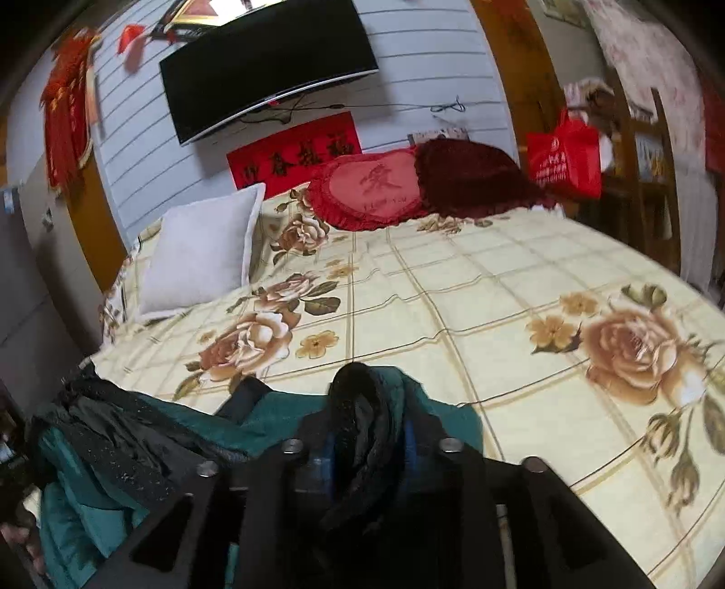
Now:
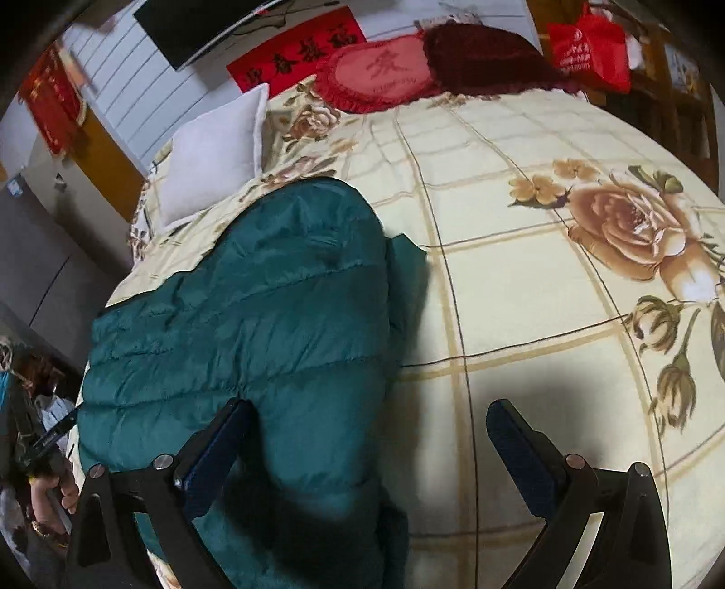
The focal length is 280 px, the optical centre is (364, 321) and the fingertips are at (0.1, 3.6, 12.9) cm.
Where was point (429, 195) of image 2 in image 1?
[455, 343]
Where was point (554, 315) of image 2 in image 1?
[589, 455]
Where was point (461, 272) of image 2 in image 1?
[504, 429]
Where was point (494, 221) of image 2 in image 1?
[523, 372]
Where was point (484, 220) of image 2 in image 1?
[514, 371]
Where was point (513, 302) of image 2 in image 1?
[554, 451]
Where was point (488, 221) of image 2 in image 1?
[517, 371]
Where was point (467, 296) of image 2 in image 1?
[513, 452]
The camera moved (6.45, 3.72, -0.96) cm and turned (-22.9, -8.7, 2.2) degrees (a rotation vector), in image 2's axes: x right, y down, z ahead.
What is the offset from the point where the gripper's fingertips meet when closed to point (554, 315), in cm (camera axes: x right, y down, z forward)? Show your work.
Same point in image 1: (589, 455)
Lens distortion: too large to triangulate
Depth by eye ≈ 14.0 cm
Right of the camera ≈ 11.4 cm
Down from the camera ≈ -0.4 cm
From the fingertips = (right, down, depth) - fingertips = (11.4, -0.4, 14.0) - (0.1, 3.6, 12.9) = (11.3, -4.0, 1.1) cm
If I closed now, would that point be between the fingertips? no
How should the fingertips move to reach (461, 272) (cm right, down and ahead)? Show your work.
Same point in image 1: (504, 429)
Lens distortion: too large to triangulate
Depth by eye ≈ 18.5 cm
Right of the camera ≈ 6.8 cm
Down from the camera ≈ -3.4 cm
From the fingertips = (right, down, depth) - fingertips = (6.8, -3.4, 18.5) - (0.1, 3.6, 12.9) = (6.7, -7.0, 5.6) cm
If I closed now, would that point be between the fingertips? no
